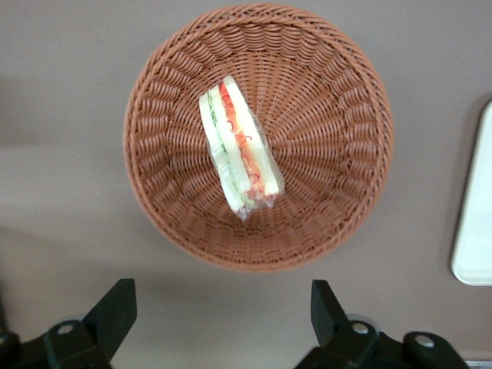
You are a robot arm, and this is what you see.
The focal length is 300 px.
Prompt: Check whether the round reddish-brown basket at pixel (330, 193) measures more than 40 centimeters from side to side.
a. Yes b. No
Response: b. No

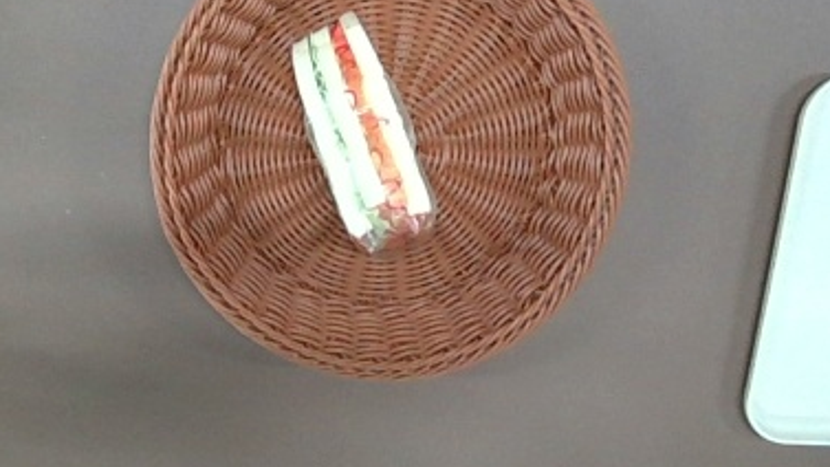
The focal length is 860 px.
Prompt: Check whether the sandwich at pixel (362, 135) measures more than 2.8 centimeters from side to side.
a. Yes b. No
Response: a. Yes

